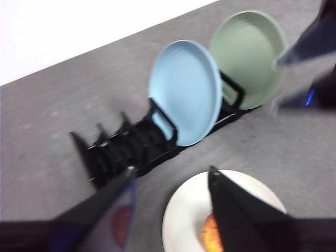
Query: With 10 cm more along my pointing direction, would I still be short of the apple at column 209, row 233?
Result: Yes
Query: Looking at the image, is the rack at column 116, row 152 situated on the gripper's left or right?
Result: Should be left.
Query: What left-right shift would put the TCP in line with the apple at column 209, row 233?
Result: 5 cm right.
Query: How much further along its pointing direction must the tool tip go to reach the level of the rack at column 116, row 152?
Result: 32 cm forward.
